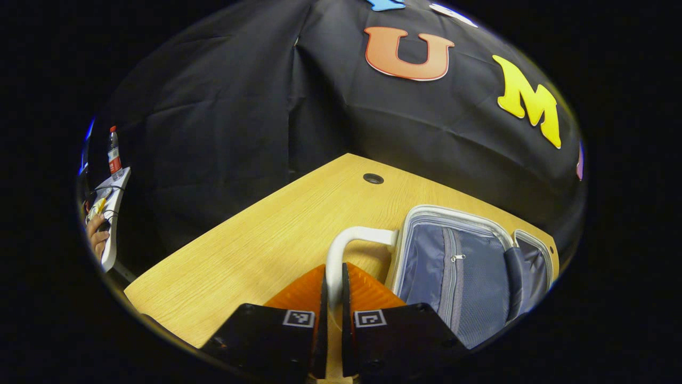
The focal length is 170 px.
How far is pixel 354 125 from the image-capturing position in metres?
0.496

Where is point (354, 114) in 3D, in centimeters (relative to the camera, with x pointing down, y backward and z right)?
(-28.1, -47.6, 4.5)

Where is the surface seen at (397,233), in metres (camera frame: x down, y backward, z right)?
(0.051, -0.179, 0.065)

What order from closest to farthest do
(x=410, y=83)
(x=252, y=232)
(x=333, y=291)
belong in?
(x=333, y=291) < (x=252, y=232) < (x=410, y=83)

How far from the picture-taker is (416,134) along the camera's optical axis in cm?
42.6

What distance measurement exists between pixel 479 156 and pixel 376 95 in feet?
1.210

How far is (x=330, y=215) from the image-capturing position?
250mm

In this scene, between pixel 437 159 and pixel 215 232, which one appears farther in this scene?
pixel 437 159

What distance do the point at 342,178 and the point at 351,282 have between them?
277 millimetres

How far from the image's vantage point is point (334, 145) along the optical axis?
1.852 ft

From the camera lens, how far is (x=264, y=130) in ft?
1.569

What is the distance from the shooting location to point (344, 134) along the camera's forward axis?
1.735 feet

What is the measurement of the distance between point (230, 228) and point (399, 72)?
1.899 ft

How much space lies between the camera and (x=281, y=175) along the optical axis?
0.589 m

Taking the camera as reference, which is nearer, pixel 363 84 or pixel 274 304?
pixel 274 304

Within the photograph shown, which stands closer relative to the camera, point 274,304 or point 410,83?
point 274,304

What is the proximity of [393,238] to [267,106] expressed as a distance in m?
0.550

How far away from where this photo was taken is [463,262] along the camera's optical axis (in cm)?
15.1

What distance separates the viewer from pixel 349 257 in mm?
191

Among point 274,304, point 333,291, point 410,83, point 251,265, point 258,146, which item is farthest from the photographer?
point 258,146

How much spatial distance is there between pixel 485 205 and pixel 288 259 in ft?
1.765

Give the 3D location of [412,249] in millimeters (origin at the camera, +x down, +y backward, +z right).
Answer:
(69, -162, 78)

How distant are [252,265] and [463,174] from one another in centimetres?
56.1
